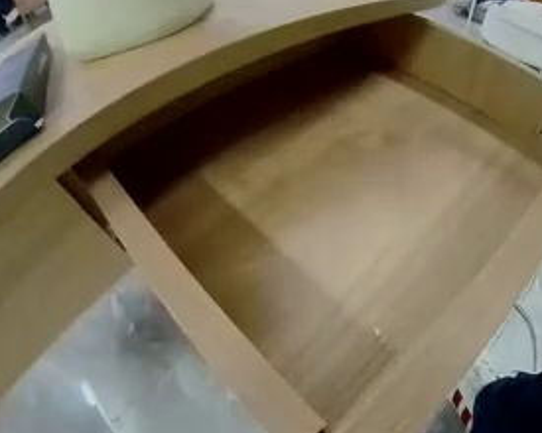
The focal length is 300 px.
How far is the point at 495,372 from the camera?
384mm

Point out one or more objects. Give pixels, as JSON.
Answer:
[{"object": "drawer box", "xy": [351, 237]}]

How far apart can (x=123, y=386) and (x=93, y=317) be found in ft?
0.592

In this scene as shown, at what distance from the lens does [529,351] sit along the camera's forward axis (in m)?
0.408

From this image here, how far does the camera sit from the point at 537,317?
1.458ft

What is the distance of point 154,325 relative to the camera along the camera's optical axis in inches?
22.81

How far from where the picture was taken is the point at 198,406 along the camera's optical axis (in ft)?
1.533

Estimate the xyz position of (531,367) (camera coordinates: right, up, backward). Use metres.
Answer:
(0.505, -0.266, -0.388)

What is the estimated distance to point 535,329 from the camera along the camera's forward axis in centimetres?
43.1

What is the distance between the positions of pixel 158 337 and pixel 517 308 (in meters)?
0.753

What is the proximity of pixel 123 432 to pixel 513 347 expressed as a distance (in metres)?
0.793

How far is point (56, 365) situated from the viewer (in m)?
0.552

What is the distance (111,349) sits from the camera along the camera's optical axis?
1.848 feet

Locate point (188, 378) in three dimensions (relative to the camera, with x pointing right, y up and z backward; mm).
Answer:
(-167, -295, -502)
